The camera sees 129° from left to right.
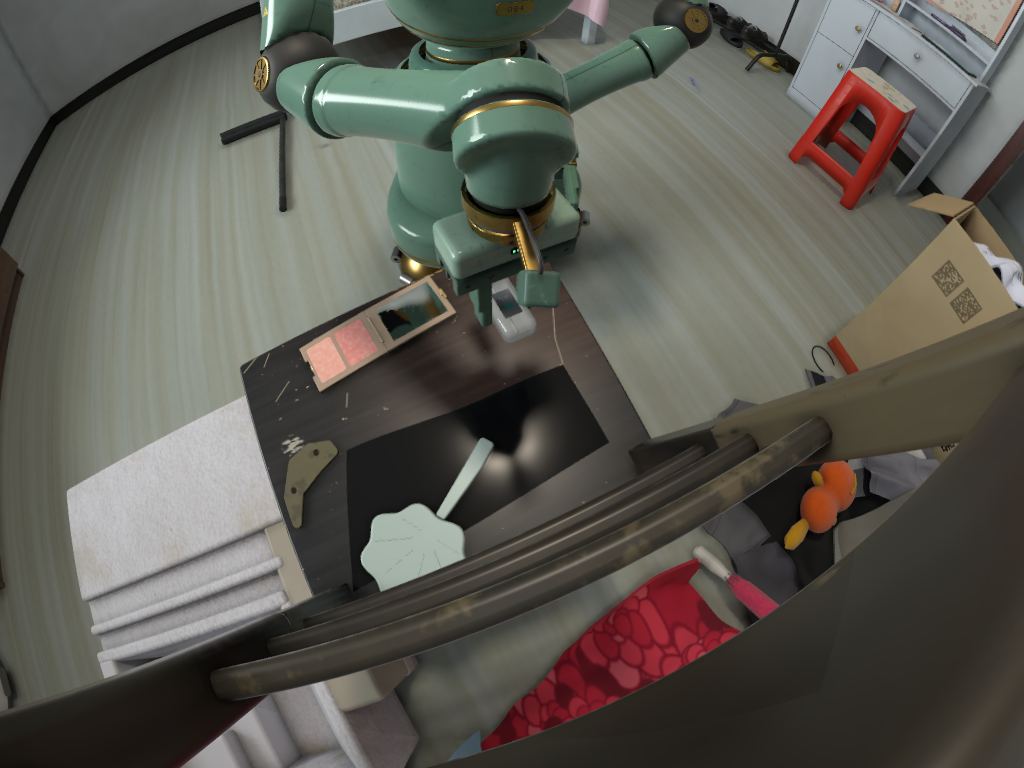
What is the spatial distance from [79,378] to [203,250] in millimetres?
609

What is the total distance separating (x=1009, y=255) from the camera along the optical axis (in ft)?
1.952

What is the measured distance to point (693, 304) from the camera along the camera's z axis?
45.25 inches

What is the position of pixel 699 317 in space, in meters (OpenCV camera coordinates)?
(0.499, -0.177, 1.133)

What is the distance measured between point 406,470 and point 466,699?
1.956 ft

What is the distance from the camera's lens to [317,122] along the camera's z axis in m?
0.328

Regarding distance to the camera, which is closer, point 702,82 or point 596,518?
point 596,518

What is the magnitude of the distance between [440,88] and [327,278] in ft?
3.338

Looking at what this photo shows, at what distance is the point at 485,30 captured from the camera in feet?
1.757

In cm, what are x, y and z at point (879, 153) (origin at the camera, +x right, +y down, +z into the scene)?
(137.4, -86.2, 115.0)

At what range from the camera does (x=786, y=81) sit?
187.0 cm

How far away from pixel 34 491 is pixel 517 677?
1.542 m

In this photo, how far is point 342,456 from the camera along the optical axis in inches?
19.24

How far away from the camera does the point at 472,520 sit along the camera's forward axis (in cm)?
46.6

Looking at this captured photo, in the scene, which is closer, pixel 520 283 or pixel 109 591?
pixel 520 283

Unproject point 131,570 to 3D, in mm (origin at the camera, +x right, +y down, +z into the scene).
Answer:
(-655, 321, 542)

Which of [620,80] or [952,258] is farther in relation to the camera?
[952,258]

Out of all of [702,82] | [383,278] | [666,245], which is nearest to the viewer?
[383,278]

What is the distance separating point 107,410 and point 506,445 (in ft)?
4.168

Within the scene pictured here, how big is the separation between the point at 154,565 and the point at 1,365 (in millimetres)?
1557

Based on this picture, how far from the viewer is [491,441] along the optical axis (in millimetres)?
502

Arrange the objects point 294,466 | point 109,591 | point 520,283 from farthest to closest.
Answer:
point 109,591, point 294,466, point 520,283

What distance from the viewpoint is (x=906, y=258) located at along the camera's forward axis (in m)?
1.322
